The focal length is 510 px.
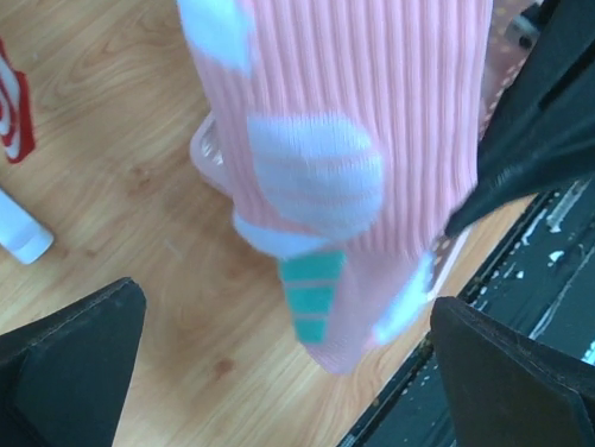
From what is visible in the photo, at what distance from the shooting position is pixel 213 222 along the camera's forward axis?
43.4 cm

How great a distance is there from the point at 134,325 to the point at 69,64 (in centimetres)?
36.0

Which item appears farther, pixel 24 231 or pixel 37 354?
pixel 24 231

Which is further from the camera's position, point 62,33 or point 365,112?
point 62,33

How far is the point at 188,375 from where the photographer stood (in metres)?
0.41

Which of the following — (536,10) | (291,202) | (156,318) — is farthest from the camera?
(156,318)

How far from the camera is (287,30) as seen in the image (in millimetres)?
137

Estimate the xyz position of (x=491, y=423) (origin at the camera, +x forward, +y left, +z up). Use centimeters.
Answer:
(10.4, -4.0, -4.1)

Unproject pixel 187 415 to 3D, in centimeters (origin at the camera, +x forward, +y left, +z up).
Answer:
(40.2, 8.8, -15.3)

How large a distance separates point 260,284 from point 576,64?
31.5 centimetres

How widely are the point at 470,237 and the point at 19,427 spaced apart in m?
0.46

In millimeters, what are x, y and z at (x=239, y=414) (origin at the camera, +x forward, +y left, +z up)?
(411, 47, -155)

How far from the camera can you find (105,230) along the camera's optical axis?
41.3 cm

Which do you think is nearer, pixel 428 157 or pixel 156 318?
pixel 428 157

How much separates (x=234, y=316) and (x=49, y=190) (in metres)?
0.18

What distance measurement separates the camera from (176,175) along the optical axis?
434 mm

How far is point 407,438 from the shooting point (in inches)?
17.20

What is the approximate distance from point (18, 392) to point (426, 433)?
1.384 ft

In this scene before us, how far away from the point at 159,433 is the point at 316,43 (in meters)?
0.35

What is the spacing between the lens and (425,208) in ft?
0.56

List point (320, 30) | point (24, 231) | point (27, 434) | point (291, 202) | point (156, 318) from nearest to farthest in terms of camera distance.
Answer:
point (27, 434), point (320, 30), point (291, 202), point (24, 231), point (156, 318)

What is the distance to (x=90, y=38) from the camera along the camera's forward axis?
438mm

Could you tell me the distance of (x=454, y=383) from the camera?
12.7 cm
